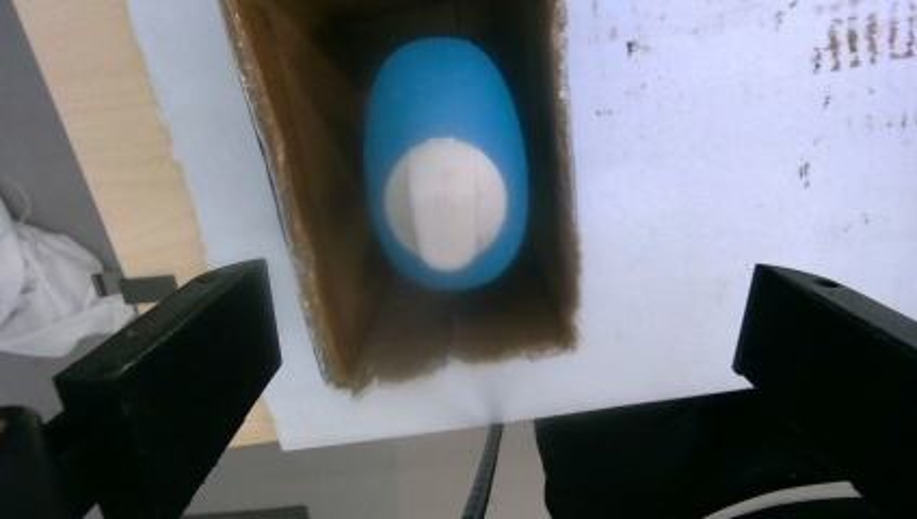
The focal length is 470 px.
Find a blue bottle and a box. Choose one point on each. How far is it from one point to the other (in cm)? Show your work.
Blue bottle: at (444, 148), depth ≈ 12.4 cm
Box: at (390, 327), depth ≈ 21.6 cm
Difference in the image plane ≈ 6.6 cm
Depth difference = 21.6 - 12.4 = 9.2 cm
Straight-line distance = sqrt(difference in the image plane^2 + depth difference^2) = sqrt(6.6^2 + 9.2^2) = 11.3 cm
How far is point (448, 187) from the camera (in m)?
0.12
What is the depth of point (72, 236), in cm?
102.9
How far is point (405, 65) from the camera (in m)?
0.15
